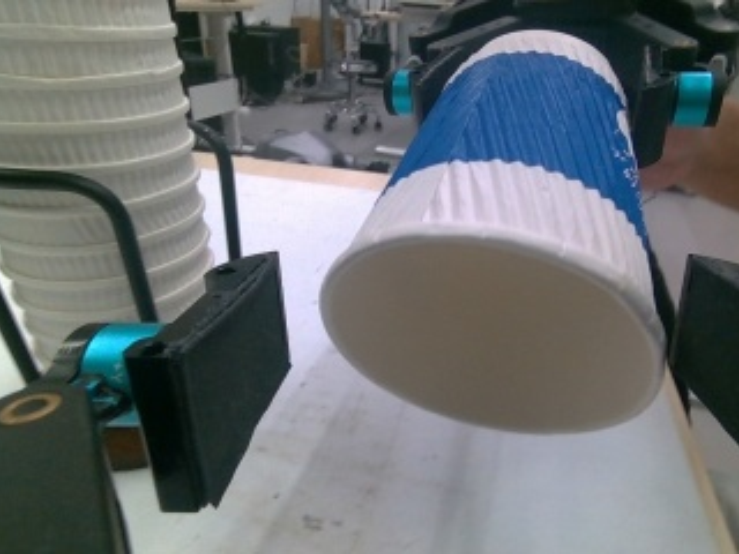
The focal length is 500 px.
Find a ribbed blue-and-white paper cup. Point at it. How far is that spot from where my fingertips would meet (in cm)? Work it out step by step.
Where the fingertips would meet: at (477, 309), depth ≈ 11.4 cm
Ribbed blue-and-white paper cup: at (490, 317), depth ≈ 9.7 cm
Ahead = object depth − fingertip depth = 9.7 − 11.4 = -1.7 cm
Right of the fingertips ≈ 0.1 cm
Down from the fingertips ≈ 0.0 cm
Straight-line distance = √(ahead² + right² + down²) = √((-1.7)² + 0.1² + 0.0²) = 1.7 cm
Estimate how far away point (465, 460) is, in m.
0.234
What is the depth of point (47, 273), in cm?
18.5
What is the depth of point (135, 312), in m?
0.199
